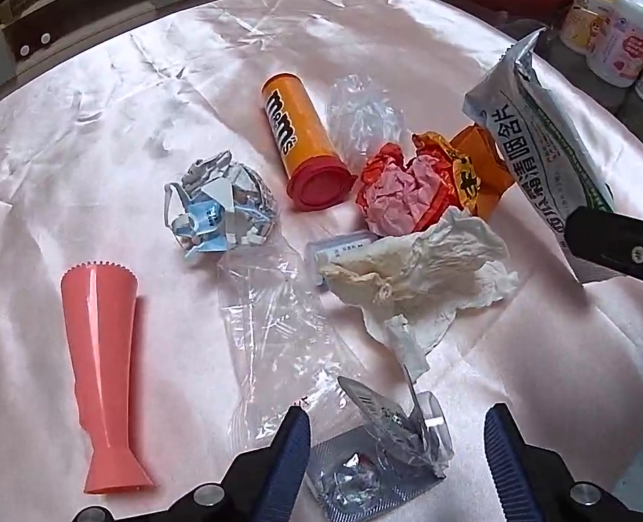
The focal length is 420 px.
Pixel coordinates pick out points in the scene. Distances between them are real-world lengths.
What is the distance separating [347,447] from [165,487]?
75mm

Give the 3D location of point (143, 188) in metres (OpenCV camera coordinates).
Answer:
(-0.103, -0.043, 0.222)

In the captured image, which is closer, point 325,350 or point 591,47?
point 325,350

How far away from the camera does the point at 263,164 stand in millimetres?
229

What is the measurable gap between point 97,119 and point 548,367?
1.069 feet

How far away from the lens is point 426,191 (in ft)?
0.510

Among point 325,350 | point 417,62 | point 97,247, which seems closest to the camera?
point 325,350

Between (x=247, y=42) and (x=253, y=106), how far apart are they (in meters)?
0.102

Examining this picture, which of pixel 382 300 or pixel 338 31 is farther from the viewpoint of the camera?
pixel 338 31

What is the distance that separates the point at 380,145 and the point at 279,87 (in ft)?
0.267

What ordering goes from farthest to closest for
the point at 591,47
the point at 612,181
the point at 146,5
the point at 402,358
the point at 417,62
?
the point at 146,5, the point at 591,47, the point at 417,62, the point at 612,181, the point at 402,358

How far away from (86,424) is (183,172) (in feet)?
0.475

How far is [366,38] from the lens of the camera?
319mm

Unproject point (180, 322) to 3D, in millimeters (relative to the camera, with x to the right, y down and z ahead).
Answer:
(-63, 25, 177)

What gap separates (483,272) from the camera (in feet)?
0.586

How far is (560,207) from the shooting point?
0.530 feet

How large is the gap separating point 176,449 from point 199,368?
0.035 m

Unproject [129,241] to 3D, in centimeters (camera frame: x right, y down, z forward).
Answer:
(-10.0, -1.2, 20.1)

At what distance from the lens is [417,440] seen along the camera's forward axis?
130mm

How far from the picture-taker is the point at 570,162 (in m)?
0.147

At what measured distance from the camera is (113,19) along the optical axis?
3.603 feet

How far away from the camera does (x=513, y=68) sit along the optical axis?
0.150 meters

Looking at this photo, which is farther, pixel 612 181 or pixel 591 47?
pixel 591 47
